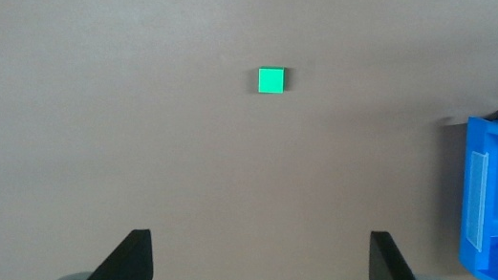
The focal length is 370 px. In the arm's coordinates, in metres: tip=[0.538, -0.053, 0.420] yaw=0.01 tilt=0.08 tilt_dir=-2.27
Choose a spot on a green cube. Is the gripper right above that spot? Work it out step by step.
Green cube: pixel (270, 75)
Where the gripper would land: (293, 112)
Error right in the image ~ -0.035 m
Error up in the image ~ 0.062 m
Image right, in the arm's axes = (cos(yaw), sin(yaw)) = (cos(0.01), sin(0.01)) = (1.000, 0.010)
Image up, in the arm's axes = (-sin(yaw), cos(yaw)) = (-0.010, 1.000)
Move = error right * image right + error up * image up = -0.035 * (1.000, 0.010) + 0.062 * (-0.010, 1.000) = (-0.036, 0.062) m
New position = tip + move = (0.538, -0.053) + (-0.036, 0.062) = (0.502, 0.009) m
Distance to move = sqrt((-0.036)**2 + 0.062**2) = 0.072 m
Lined up (within 0.02 m)? 0.072 >= 0.02, so no
